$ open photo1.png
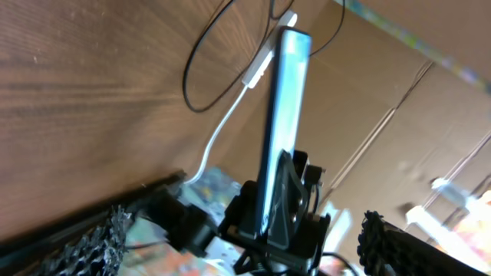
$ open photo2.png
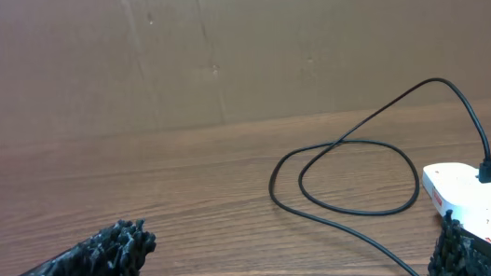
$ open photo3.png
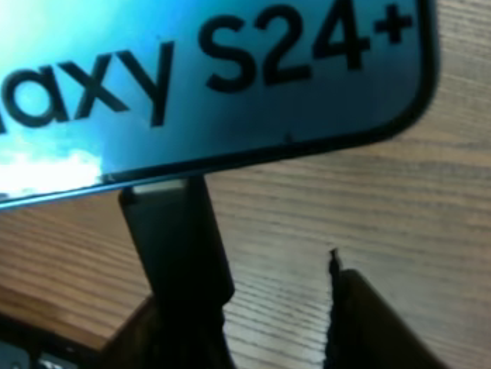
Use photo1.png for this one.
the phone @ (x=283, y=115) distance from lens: 17.3 centimeters.
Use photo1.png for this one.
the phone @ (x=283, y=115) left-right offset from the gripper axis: Right by 2.7 centimeters.
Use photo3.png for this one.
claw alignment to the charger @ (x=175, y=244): Left by 1.3 centimeters and up by 3.0 centimeters.
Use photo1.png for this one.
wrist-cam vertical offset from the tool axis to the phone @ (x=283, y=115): Up by 1.0 centimeters.
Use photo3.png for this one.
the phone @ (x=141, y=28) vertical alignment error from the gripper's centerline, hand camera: Up by 6.0 centimeters.
